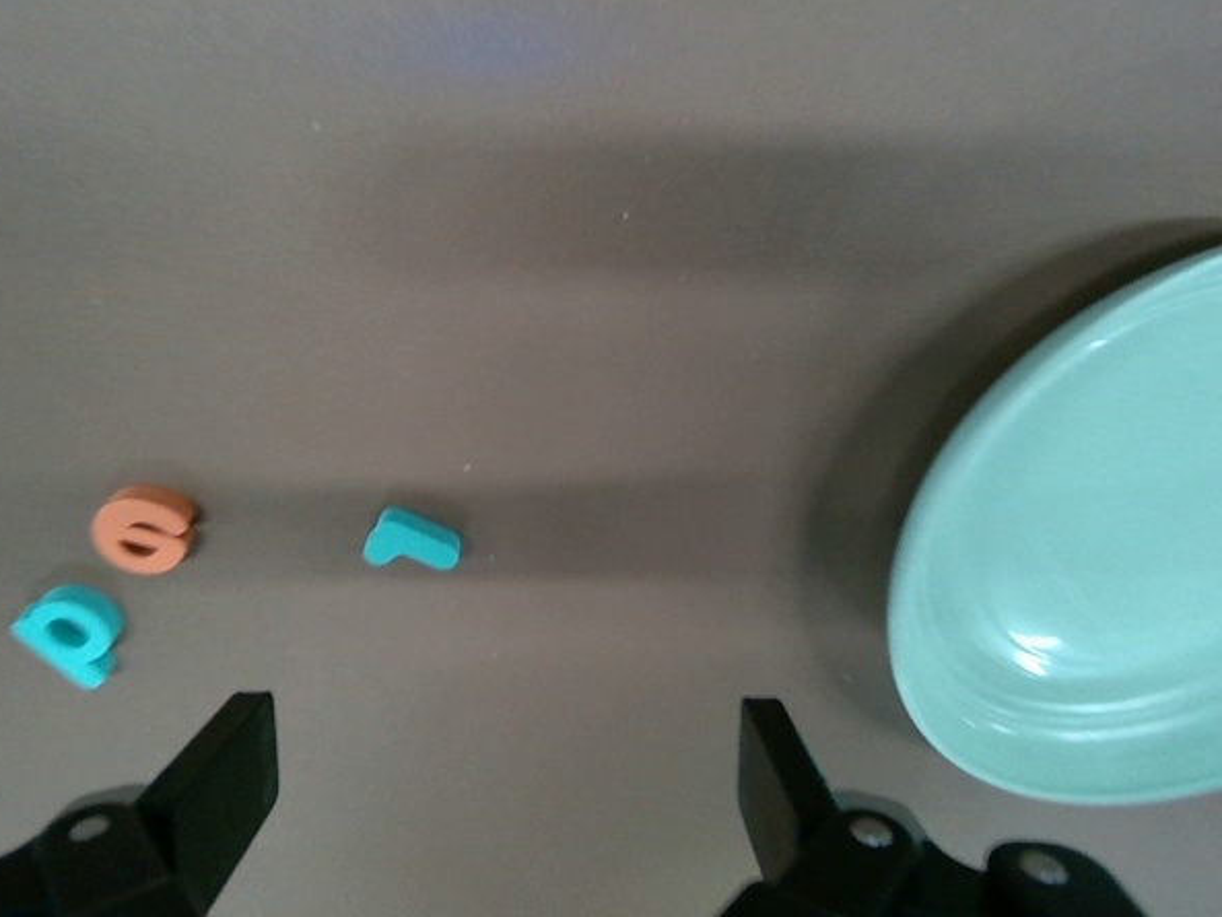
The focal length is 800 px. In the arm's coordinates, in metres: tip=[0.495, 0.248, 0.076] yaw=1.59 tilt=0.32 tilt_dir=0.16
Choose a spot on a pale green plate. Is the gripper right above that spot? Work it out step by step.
Pale green plate: at (1054, 608)
Where the gripper would land: (514, 512)
Offset right in the image ≈ 0.175 m
Offset up in the image ≈ -0.042 m
Image right, in the arm's axes = (cos(yaw), sin(yaw)) = (cos(1.59), sin(1.59)) = (-0.019, 1.000)
Image up, in the arm's axes = (-sin(yaw), cos(yaw)) = (-1.000, -0.019)
Move = offset right * image right + offset up * image up = 0.175 * (-0.019, 1.000) + (-0.042) * (-1.000, -0.019) = (0.039, 0.176) m
Target = tip + move = (0.495, 0.248) + (0.039, 0.176) = (0.534, 0.424) m
Length of the move = sqrt(0.039^2 + 0.176^2) = 0.180 m
Lined up (within 0.02 m)? 0.180 >= 0.02, so no
